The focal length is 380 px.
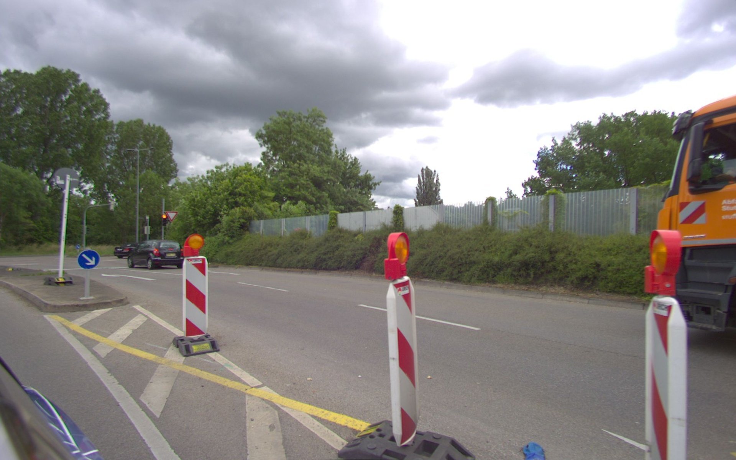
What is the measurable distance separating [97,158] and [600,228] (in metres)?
69.4

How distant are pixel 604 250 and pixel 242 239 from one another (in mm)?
17670

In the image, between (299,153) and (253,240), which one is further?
(299,153)

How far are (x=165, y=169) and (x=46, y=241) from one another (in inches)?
1061

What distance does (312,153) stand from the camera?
37.5 metres

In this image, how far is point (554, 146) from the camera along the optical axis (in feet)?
95.4

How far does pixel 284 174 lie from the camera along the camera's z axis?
3120 centimetres

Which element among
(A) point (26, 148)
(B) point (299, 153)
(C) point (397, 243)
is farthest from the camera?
(A) point (26, 148)

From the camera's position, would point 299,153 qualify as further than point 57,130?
No

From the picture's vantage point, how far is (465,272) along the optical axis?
11.2m

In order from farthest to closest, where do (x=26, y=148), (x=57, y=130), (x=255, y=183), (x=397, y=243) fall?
1. (x=57, y=130)
2. (x=26, y=148)
3. (x=255, y=183)
4. (x=397, y=243)

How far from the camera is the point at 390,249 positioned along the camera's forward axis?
1403 centimetres

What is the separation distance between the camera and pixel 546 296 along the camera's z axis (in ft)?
28.5

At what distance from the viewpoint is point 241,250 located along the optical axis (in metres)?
20.4

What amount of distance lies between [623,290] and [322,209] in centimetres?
2585

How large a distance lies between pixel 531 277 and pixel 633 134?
25.6 metres

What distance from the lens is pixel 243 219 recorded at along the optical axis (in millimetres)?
22843

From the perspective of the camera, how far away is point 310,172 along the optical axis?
31.8m

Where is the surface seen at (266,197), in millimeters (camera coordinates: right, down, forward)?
(-7193, -2306, 28807)

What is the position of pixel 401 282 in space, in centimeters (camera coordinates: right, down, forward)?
(119, 160, 1163)

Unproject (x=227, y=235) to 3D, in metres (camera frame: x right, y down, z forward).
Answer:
(-7.63, 0.40, 21.72)

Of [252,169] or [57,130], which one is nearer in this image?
[252,169]

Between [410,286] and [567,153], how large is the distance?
2426cm
